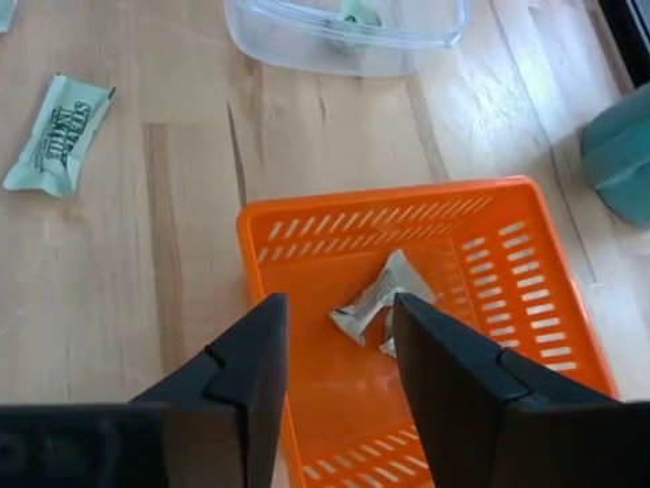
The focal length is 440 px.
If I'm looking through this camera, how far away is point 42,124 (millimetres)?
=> About 192 mm from the camera.
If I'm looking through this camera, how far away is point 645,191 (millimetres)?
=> About 294 mm from the camera.
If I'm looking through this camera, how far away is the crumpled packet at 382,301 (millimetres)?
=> About 219 mm from the camera.
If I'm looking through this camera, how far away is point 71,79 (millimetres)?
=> About 203 mm from the camera.
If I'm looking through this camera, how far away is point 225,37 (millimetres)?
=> About 247 mm from the camera.
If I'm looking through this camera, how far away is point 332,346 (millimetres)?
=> About 213 mm from the camera.
